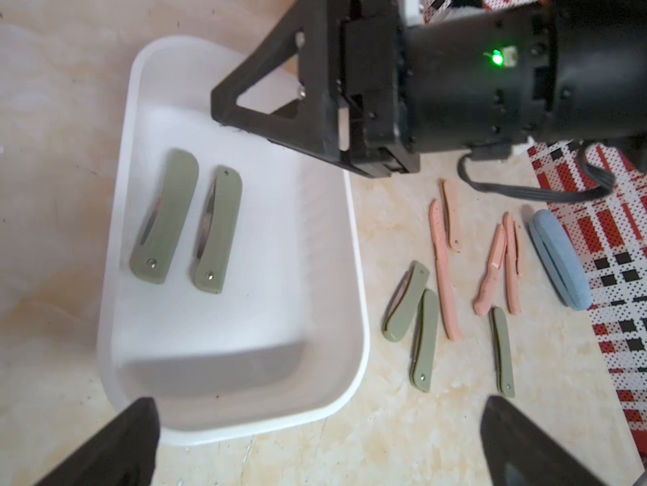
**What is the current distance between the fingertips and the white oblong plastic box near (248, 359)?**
7 inches.

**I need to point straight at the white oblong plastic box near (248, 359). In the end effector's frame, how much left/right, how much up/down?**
Left: 2 inches / down: 4 inches.

